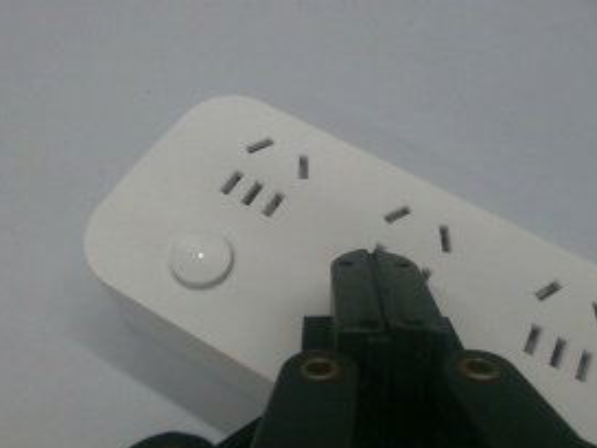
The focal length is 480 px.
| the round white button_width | 14 millimeters. |
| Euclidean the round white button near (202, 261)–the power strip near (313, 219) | 30 millimeters. |
